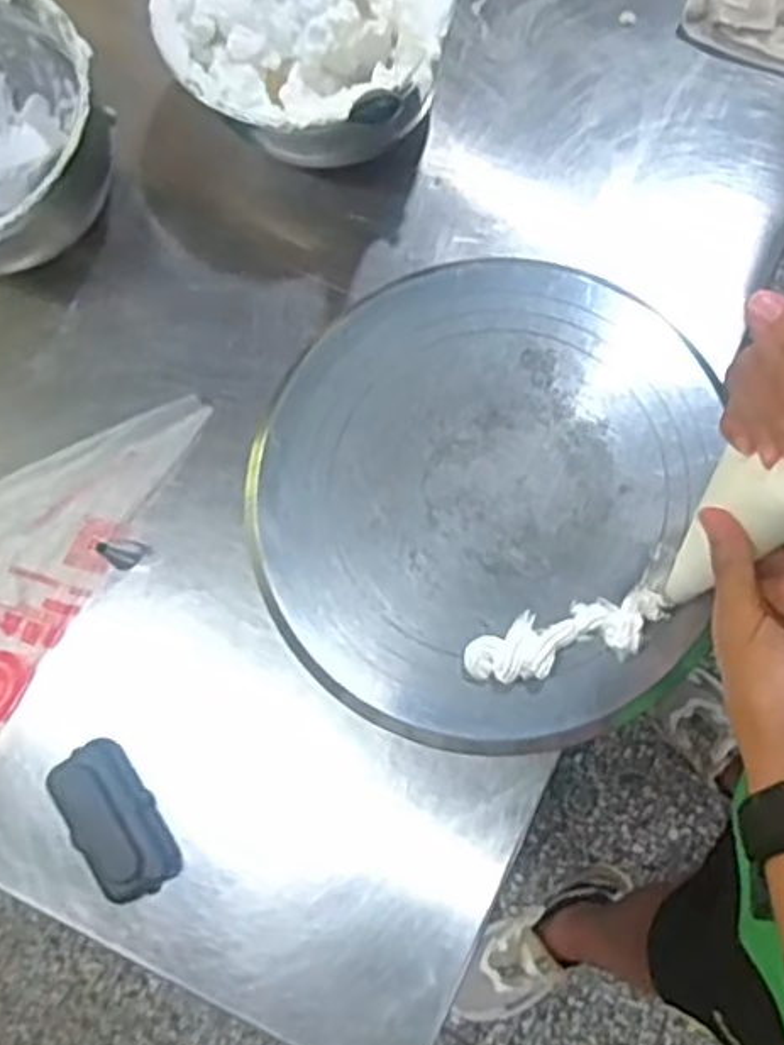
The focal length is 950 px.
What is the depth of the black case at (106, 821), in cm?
65.9
